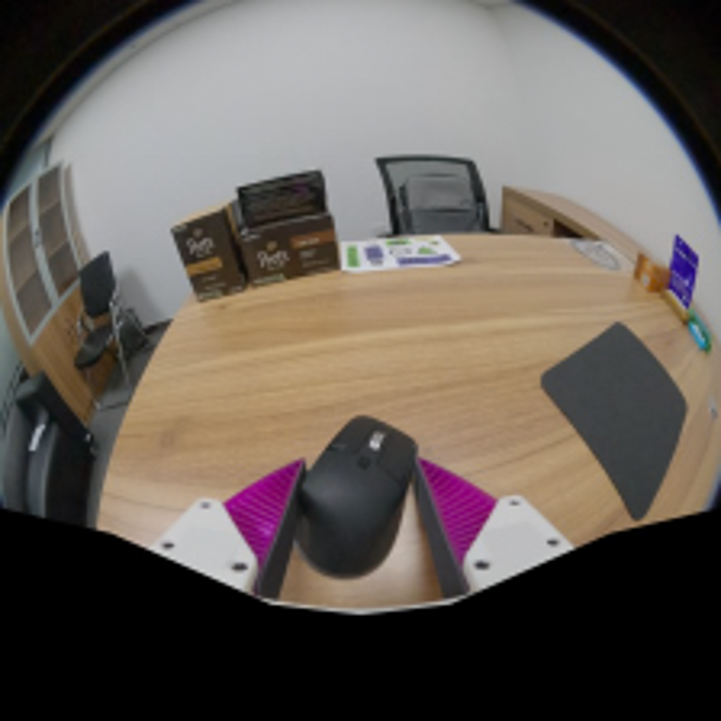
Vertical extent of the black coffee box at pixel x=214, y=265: 5.6 inches
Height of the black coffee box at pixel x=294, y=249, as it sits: 3.5 inches
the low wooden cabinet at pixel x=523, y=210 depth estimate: 39.9 inches
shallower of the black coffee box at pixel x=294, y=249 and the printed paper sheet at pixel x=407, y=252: the black coffee box
